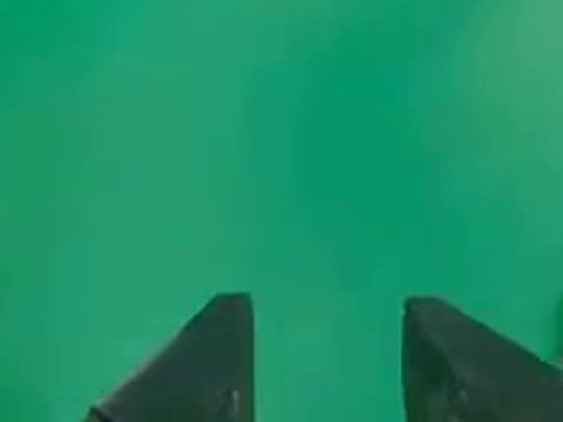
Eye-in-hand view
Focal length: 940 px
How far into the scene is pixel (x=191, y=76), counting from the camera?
Maybe 23.9 cm.
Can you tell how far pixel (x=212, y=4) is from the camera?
It's about 24.6 cm away.
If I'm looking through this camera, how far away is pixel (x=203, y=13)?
Close to 24.4 cm.
